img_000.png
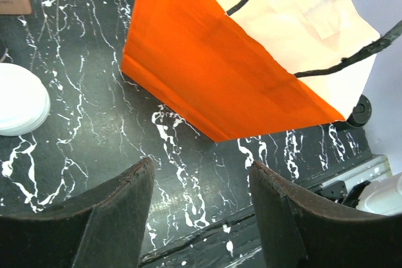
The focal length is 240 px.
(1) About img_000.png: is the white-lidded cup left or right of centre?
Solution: left
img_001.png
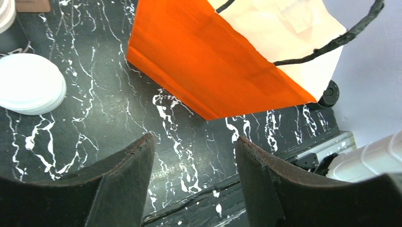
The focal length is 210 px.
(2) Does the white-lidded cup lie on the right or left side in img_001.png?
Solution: left
